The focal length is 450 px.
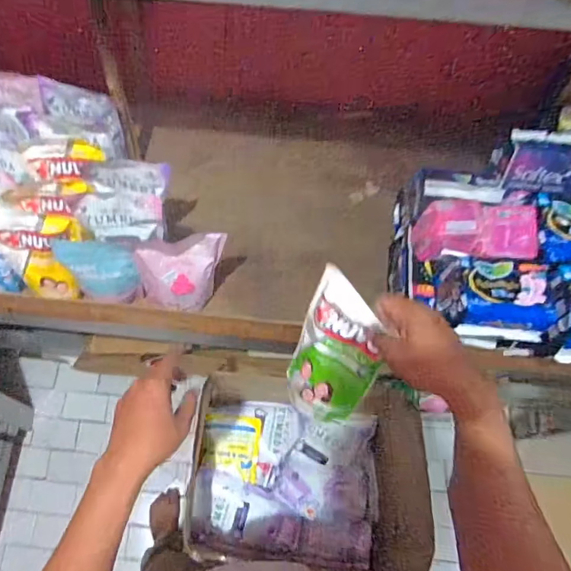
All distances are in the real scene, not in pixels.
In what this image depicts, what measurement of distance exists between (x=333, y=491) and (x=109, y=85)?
0.798 metres

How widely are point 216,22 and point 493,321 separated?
0.655m

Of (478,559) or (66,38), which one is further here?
(66,38)

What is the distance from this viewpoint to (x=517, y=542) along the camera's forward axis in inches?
16.57

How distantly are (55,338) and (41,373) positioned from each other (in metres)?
0.126

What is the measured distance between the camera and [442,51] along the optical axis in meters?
0.811

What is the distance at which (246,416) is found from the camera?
0.877 metres

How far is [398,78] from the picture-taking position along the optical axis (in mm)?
842

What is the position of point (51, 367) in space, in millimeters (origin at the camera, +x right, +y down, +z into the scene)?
(-782, 273, 1359)

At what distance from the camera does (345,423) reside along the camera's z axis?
89.1cm

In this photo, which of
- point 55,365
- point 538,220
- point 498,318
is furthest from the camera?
point 55,365

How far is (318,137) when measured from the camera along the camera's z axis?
2.906 ft

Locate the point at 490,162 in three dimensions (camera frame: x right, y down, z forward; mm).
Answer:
(322, -195, 841)

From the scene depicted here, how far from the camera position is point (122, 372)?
1053 mm

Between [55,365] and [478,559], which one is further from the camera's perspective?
[55,365]

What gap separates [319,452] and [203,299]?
385 mm

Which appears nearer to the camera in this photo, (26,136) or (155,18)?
(26,136)

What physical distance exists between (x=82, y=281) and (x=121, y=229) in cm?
10.0

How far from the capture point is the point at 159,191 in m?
0.666

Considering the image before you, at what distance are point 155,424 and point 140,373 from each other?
63.9 centimetres

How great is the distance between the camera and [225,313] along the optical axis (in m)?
0.762

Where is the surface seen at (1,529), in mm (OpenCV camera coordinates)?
(-841, 723, 1132)

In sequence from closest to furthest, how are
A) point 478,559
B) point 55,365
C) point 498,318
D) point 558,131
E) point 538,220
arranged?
point 478,559 → point 498,318 → point 538,220 → point 558,131 → point 55,365
